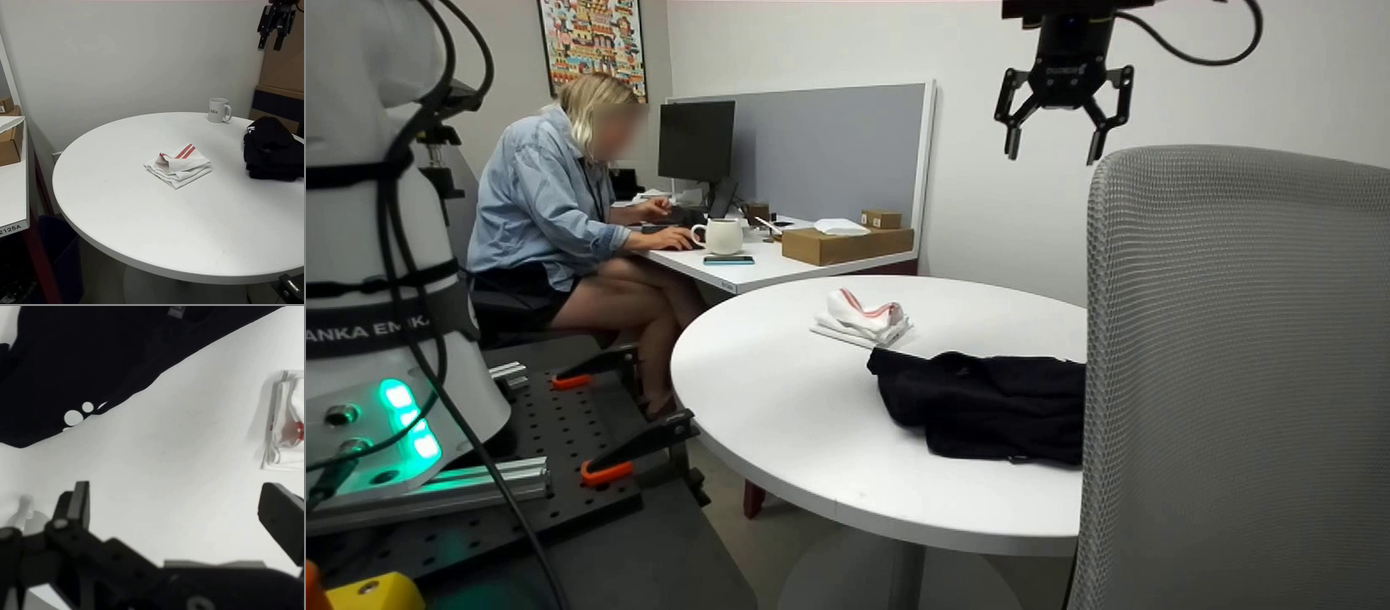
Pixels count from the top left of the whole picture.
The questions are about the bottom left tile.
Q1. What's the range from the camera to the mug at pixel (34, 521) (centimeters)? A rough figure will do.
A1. around 50 centimeters

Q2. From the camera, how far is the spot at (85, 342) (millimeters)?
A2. around 403 millimeters

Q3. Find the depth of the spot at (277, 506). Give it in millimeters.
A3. around 153 millimeters

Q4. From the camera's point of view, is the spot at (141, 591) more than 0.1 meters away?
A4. no

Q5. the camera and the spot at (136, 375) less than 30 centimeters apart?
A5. no

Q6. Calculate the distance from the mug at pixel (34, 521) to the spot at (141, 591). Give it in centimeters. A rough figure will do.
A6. around 47 centimeters

